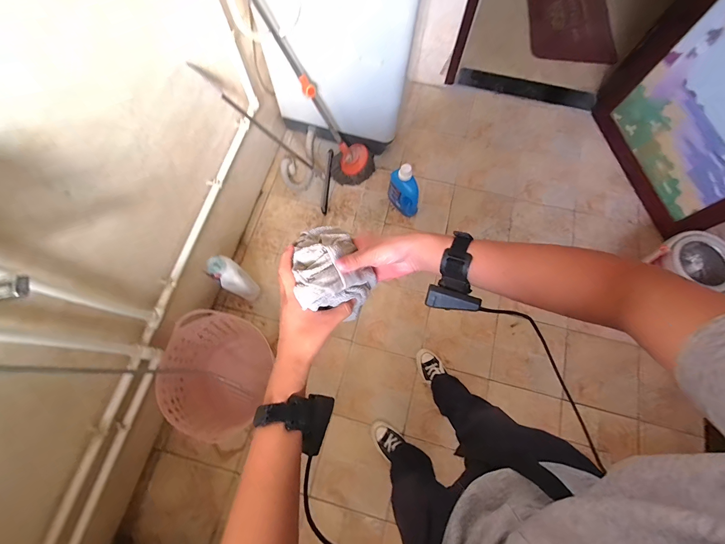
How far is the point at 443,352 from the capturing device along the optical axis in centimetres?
138.4

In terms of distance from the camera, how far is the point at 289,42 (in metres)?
1.186

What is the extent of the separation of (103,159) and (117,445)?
33.57 inches

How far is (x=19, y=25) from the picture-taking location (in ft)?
1.905

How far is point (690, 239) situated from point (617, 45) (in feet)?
4.137

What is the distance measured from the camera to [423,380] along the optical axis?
1.330 m

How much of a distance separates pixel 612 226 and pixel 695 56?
27.10 inches

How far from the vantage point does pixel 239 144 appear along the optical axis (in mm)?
1286

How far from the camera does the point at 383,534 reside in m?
1.168

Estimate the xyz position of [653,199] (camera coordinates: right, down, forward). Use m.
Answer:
(1.385, -0.343, 1.544)

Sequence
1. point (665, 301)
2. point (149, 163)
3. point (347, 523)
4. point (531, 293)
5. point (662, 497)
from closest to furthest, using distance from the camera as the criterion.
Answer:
1. point (662, 497)
2. point (665, 301)
3. point (531, 293)
4. point (149, 163)
5. point (347, 523)

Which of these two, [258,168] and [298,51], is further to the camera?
[258,168]

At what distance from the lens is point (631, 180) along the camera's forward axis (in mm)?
1609

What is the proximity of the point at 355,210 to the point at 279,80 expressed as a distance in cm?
64.6

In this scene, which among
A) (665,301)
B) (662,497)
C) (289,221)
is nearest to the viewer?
(662,497)

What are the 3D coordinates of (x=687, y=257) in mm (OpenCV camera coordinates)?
(1326, -60, 1324)

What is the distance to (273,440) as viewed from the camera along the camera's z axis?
34.1 cm

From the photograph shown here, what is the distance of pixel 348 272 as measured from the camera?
40.9 centimetres

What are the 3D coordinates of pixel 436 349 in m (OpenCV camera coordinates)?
(0.318, 0.331, 1.387)

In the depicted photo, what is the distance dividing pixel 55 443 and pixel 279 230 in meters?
1.055

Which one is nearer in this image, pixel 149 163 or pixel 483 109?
pixel 149 163

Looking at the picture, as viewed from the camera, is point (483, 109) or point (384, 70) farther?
point (483, 109)

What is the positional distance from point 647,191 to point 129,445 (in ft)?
7.873
